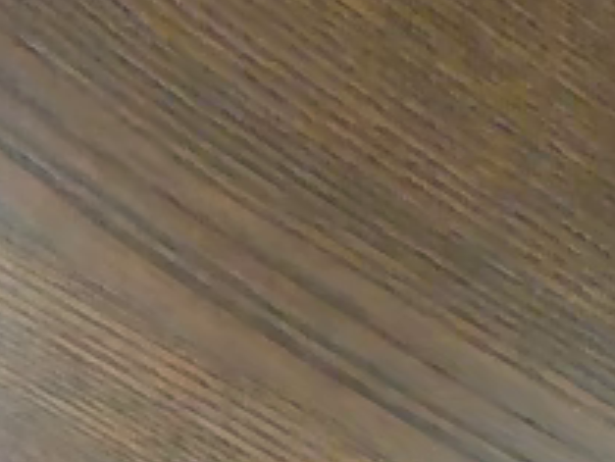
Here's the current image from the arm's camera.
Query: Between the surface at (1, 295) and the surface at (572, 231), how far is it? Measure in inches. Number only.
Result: 4.2
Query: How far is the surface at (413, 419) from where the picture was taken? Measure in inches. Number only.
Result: 7.0
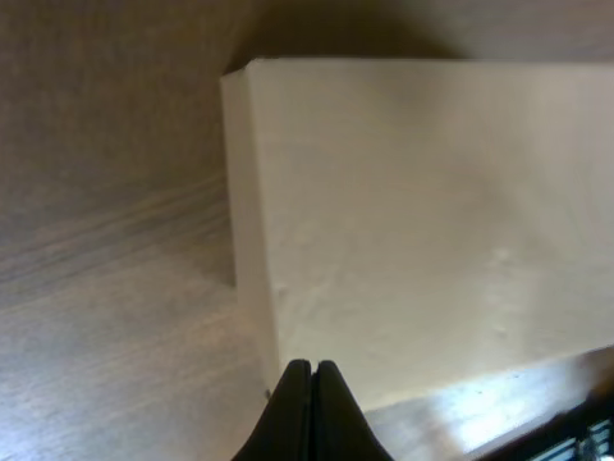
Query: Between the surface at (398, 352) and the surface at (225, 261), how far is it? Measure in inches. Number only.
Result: 5.0
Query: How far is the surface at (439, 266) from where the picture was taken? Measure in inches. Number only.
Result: 7.5
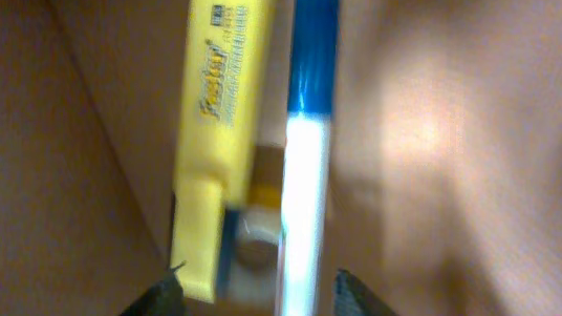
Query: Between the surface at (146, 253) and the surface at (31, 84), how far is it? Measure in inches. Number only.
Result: 3.2
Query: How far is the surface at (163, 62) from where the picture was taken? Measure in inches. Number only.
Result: 5.0
